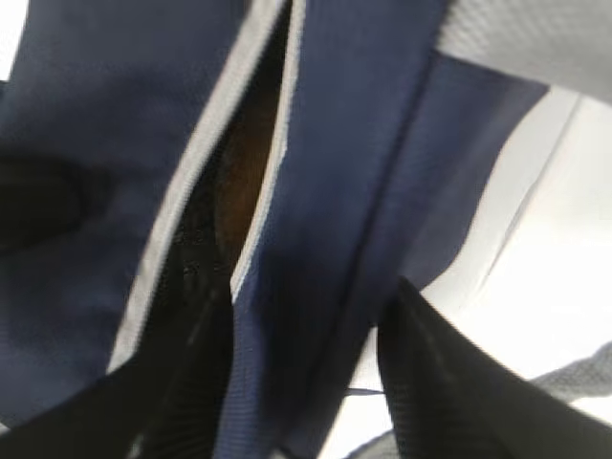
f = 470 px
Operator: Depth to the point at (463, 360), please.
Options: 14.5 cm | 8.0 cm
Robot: 8.0 cm
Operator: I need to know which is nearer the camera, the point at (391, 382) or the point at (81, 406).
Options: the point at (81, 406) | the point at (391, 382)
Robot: the point at (81, 406)
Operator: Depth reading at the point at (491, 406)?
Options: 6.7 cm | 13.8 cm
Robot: 6.7 cm
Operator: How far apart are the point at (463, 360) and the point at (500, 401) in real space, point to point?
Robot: 1.2 cm
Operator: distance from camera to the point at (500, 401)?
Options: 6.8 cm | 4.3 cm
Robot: 6.8 cm
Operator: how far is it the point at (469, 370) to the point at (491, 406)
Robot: 1.1 cm
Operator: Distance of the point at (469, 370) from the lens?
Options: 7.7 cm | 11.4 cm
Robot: 7.7 cm
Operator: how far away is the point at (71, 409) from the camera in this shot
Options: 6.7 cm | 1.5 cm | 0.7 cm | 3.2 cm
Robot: 6.7 cm
